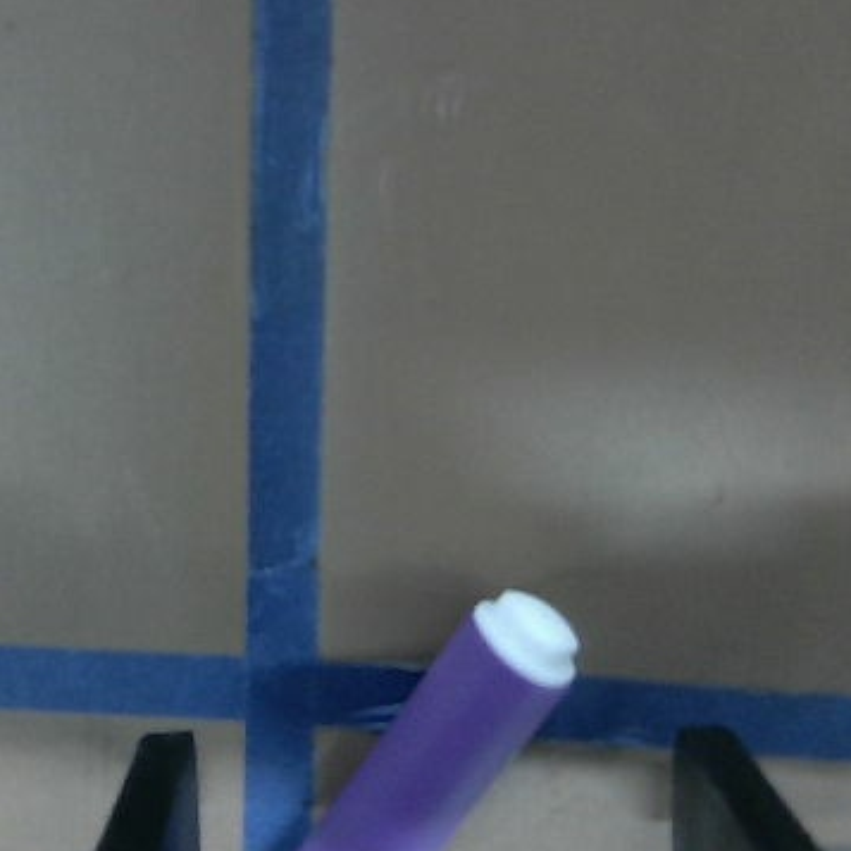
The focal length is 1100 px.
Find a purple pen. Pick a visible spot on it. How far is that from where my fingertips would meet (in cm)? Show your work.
Where the fingertips would meet: pixel (432, 778), depth ≈ 16.0 cm
Purple pen: pixel (501, 671), depth ≈ 13.9 cm
Forward = object depth − fingertip depth = 13.9 − 16.0 = -2.1 cm
Right of the fingertips ≈ 0.7 cm
Down from the fingertips ≈ -2.2 cm
Total distance = √(forward² + right² + down²) = √((-2.1)² + 0.7² + (-2.2)²) = 3.1 cm
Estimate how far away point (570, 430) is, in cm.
14.5
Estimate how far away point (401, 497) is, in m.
0.15
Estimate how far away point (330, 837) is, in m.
0.15
